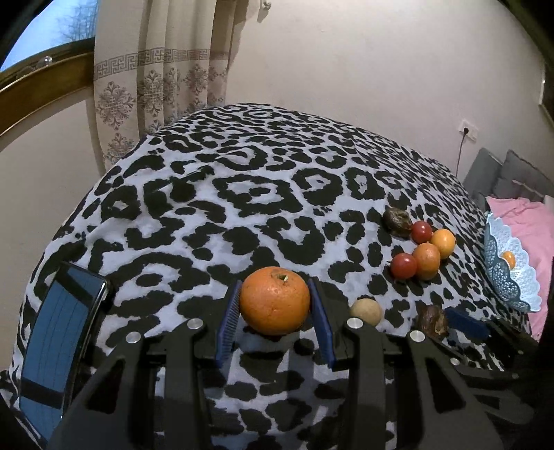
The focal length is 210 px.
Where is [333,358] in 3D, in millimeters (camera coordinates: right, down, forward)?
(20, 44, 61)

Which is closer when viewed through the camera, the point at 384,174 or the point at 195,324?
the point at 195,324

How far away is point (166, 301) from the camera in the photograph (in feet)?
0.44

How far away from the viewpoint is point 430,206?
291 mm

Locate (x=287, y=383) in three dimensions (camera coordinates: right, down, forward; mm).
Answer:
(9, 100, 111)

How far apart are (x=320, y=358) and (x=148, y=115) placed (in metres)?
0.69

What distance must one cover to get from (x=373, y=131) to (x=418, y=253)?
1.12 meters

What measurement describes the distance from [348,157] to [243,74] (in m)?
1.03

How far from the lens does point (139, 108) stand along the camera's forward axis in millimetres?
463

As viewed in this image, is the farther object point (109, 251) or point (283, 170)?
point (283, 170)

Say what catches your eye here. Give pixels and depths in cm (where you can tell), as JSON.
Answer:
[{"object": "leopard-print bed cover", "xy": [242, 194], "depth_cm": 23.1}, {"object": "pink pillow", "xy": [523, 222]}, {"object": "dark phone-like screen", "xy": [59, 346]}]

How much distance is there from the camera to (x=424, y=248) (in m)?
0.18

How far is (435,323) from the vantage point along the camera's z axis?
0.438 ft

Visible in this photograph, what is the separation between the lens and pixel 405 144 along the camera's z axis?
1033 millimetres

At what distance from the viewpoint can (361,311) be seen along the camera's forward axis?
14.0 cm

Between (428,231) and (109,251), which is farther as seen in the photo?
(428,231)

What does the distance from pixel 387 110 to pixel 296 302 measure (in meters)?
1.26

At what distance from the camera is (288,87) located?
0.99 metres
